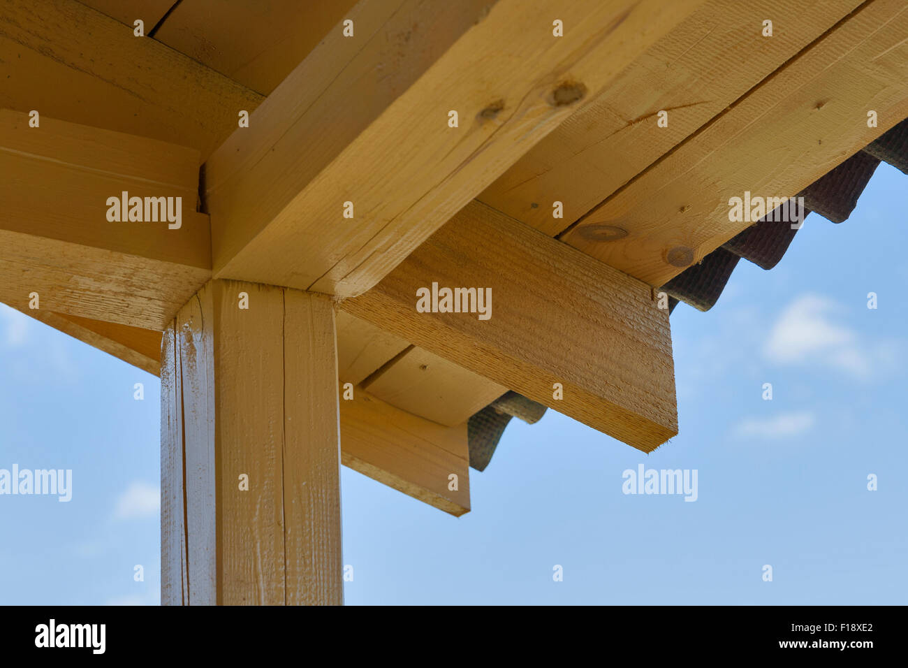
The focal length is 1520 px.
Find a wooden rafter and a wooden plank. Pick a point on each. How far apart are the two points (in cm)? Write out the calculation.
Wooden rafter: at (540, 323), depth ≈ 163.5 cm
Wooden plank: at (360, 429), depth ≈ 198.6 cm
Gap across the image ≈ 25.4 cm
Depth gap = 198.6 − 163.5 = 35.1 cm
Straight-line distance = √(gap across the image² + depth gap²) = √(25.4² + 35.1²) = 43.3 cm
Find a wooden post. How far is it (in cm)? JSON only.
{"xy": [251, 449], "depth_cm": 138.9}
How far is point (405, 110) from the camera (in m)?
1.26
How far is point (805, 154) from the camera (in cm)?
159.8
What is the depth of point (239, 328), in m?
1.43
